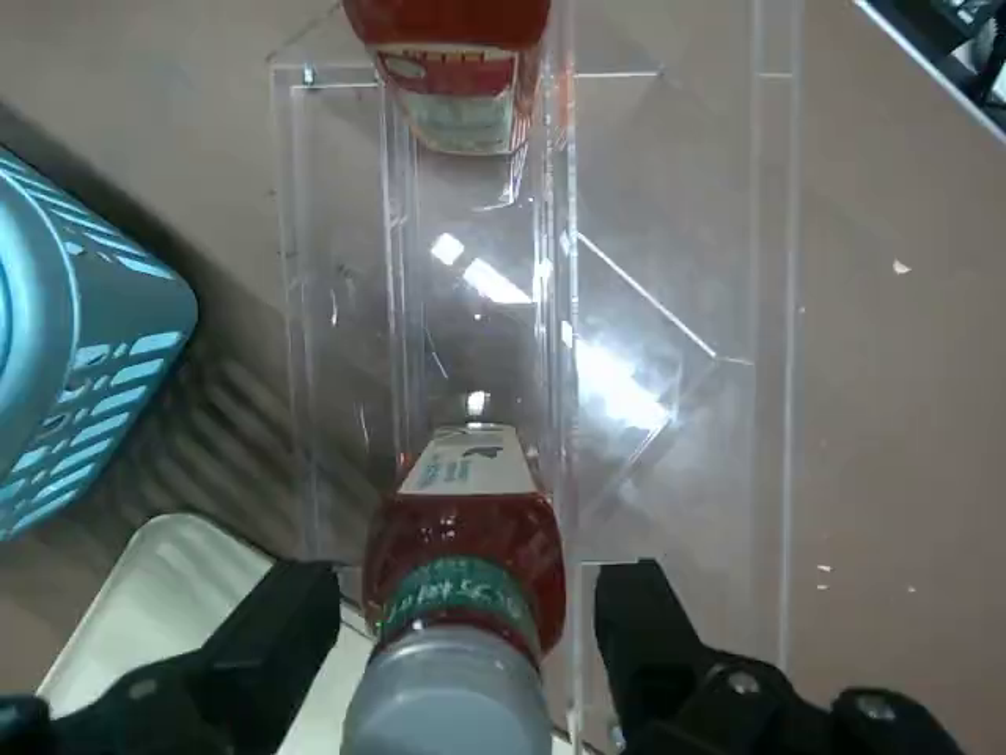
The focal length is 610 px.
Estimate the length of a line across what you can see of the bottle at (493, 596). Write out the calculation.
Physical size: about 5.9 cm
Endpoints: (363, 583), (565, 604)
Size in the image = sqrt((565 - 363)^2 + (604 - 583)^2) = 203 px
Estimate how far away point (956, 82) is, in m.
0.368
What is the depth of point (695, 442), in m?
0.385
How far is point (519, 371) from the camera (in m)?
0.377
